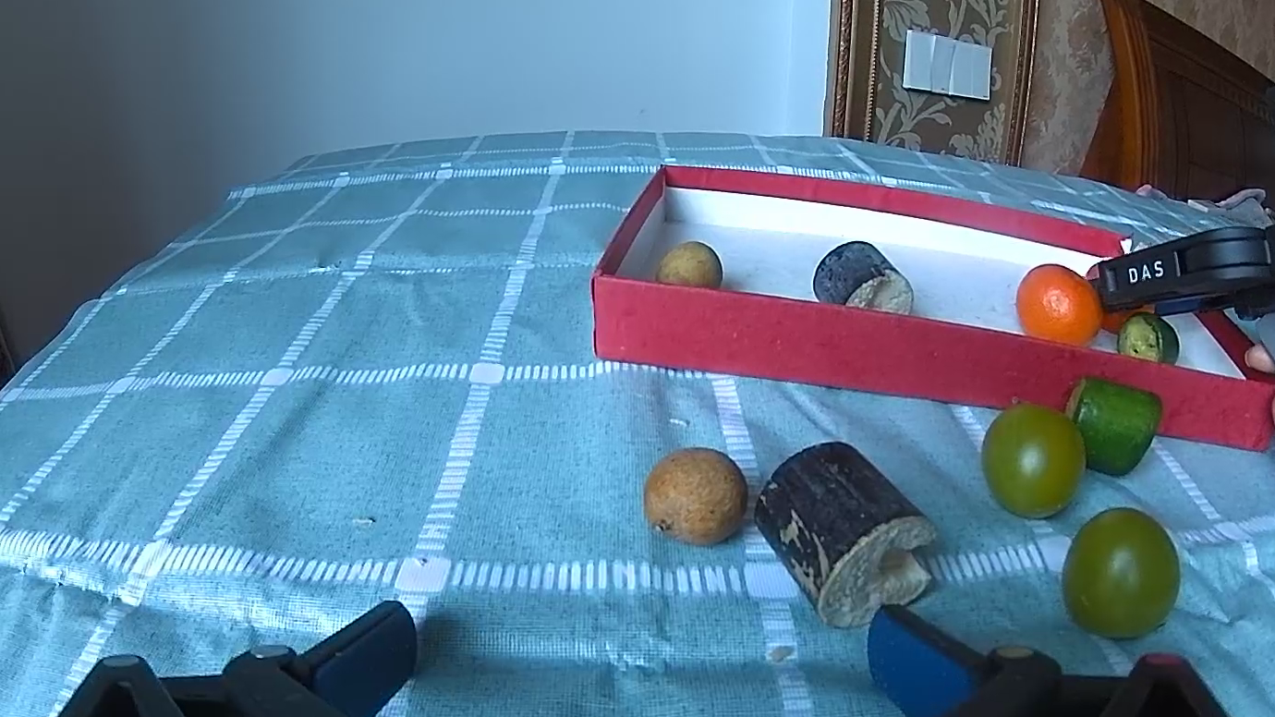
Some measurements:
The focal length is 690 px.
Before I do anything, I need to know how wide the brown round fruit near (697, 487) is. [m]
roughly 0.027 meters
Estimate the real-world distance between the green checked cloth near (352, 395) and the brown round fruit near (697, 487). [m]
roughly 0.145 meters
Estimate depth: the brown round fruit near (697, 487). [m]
roughly 0.173 meters
